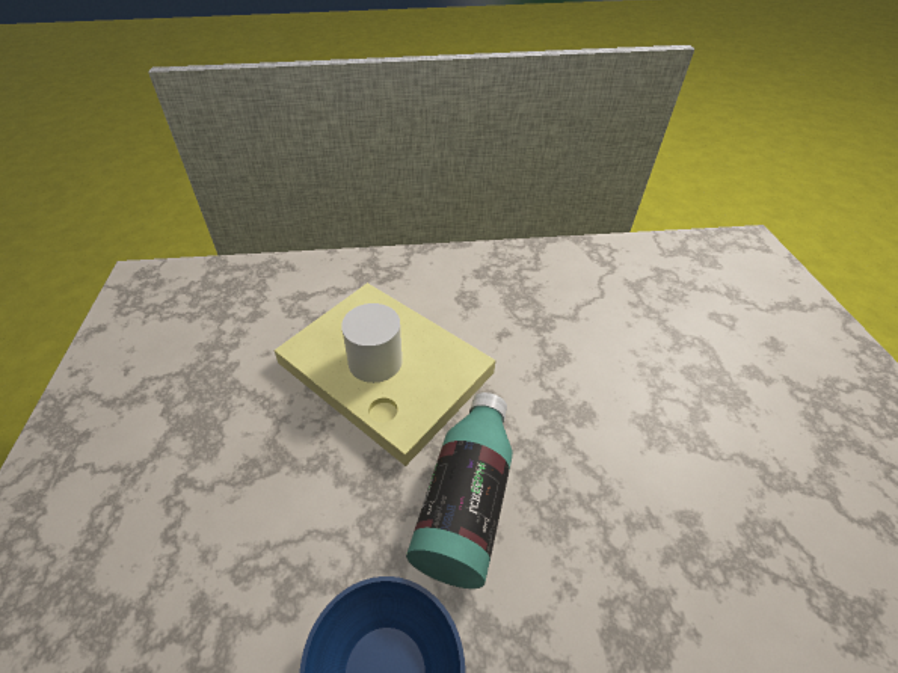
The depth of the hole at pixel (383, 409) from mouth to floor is 0.8 cm.
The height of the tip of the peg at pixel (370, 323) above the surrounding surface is 5.2 cm.
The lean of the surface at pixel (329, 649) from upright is 41°.
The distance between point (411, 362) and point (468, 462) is 13.3 cm.
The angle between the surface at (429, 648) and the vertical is 44°.
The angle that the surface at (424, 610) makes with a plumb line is 37°.
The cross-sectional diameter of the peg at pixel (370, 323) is 5.2 cm.
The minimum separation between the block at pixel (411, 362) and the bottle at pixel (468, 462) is 1.4 cm.
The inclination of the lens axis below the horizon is 48°.
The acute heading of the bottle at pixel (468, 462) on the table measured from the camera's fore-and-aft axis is 14°.
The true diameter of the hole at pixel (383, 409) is 2.6 cm.
